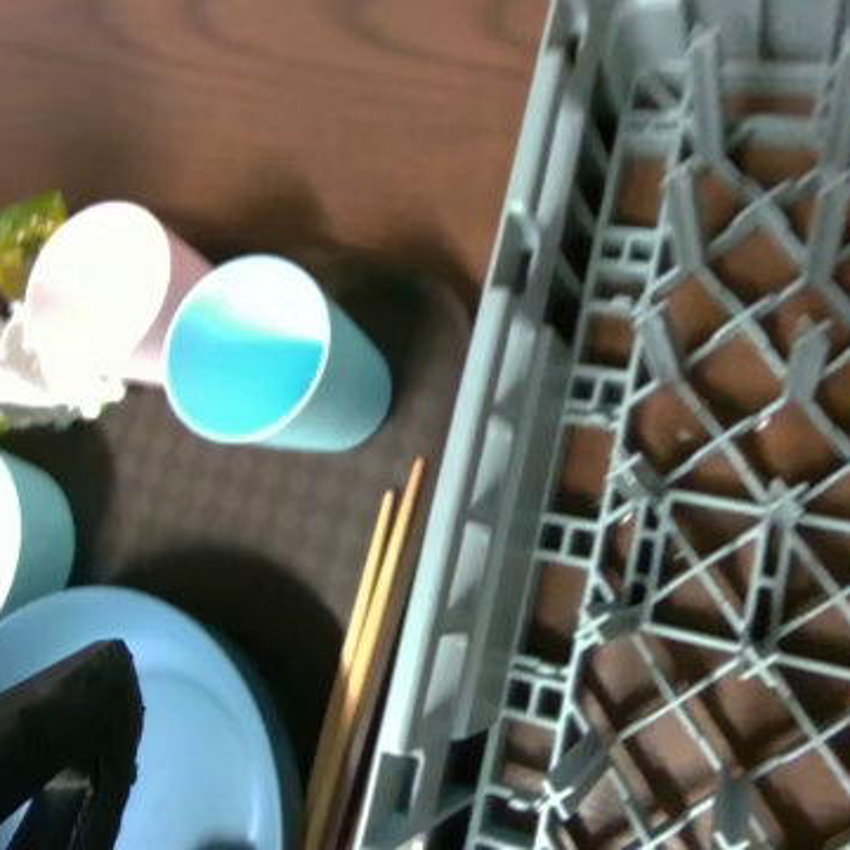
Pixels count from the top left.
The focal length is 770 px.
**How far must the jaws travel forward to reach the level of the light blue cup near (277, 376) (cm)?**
Along the tool axis, the light blue cup near (277, 376) sits beyond the tool tip by 26.5 cm.

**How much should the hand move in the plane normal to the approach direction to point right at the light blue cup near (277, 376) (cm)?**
The in-plane displacement from the gripper axis to the light blue cup near (277, 376) amounts to 12.4 cm to the left and 6.0 cm down.

